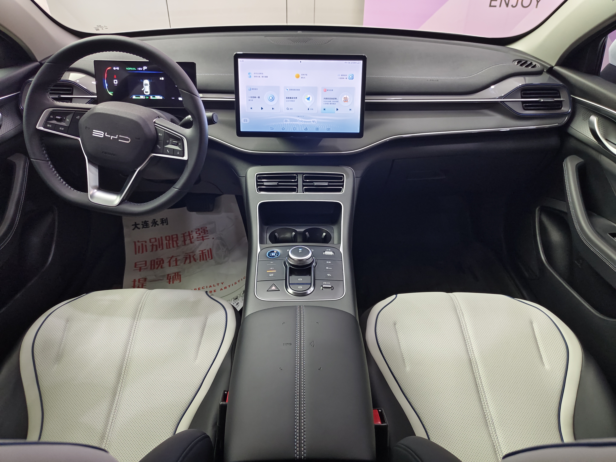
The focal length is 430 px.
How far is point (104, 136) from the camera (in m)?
0.847
